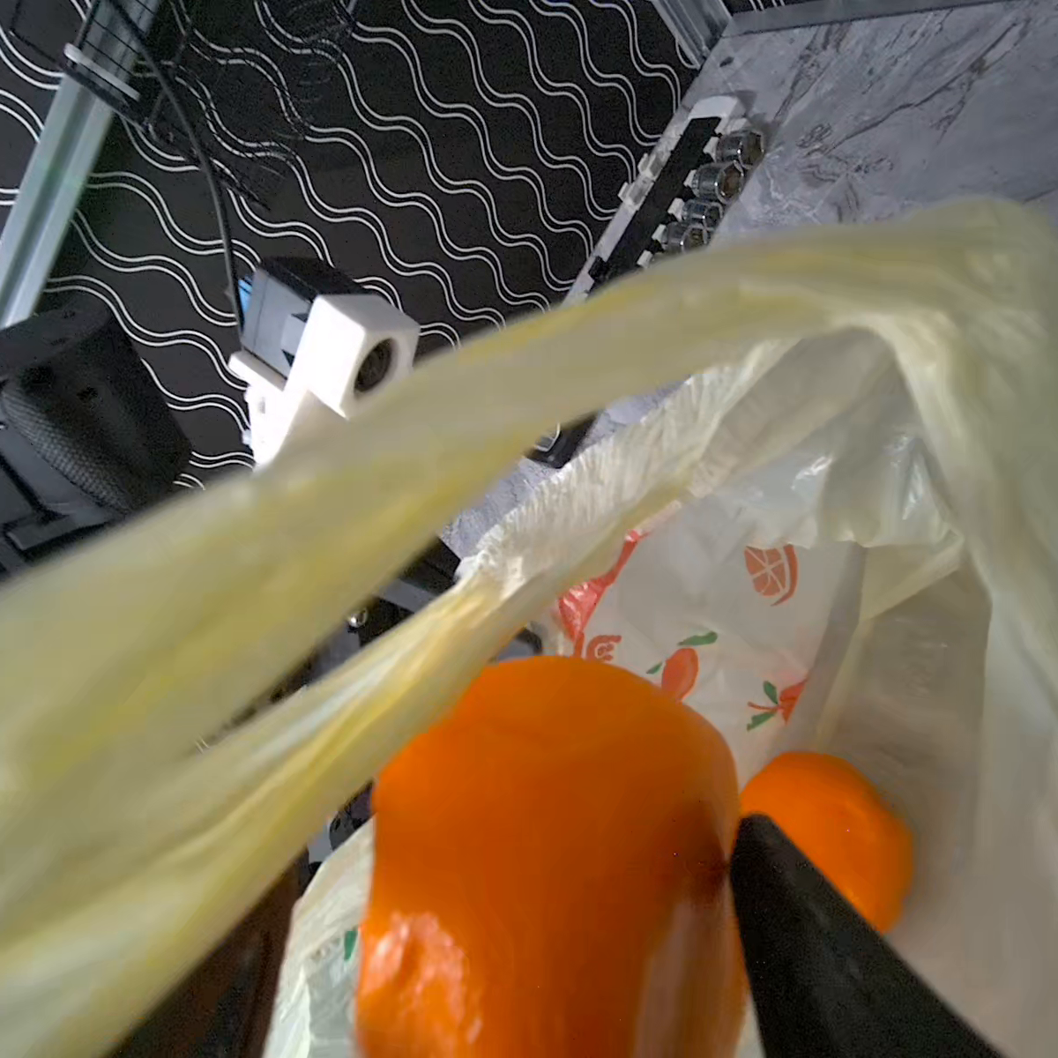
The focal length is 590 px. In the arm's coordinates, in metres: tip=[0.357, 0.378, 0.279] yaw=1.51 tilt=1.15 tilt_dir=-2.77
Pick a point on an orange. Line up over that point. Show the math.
Orange: pixel (844, 824)
Spot straight below the gripper: (892, 872)
Error right in the picture ~ -0.010 m
Error up in the picture ~ 0.014 m
Picture right, in the arm's axes = (cos(yaw), sin(yaw)) = (cos(1.51), sin(1.51)) = (0.061, 0.998)
Picture up, in the arm's axes = (-sin(yaw), cos(yaw)) = (-0.998, 0.061)
Move = error right * picture right + error up * picture up = -0.010 * (0.061, 0.998) + 0.014 * (-0.998, 0.061) = (-0.015, -0.009) m
New position = tip + move = (0.357, 0.378) + (-0.015, -0.009) = (0.342, 0.369) m
Length of the move = sqrt((-0.015)**2 + (-0.009)**2) = 0.017 m
Lined up before moving (within 0.02 m)? 0.017 < 0.02, so yes
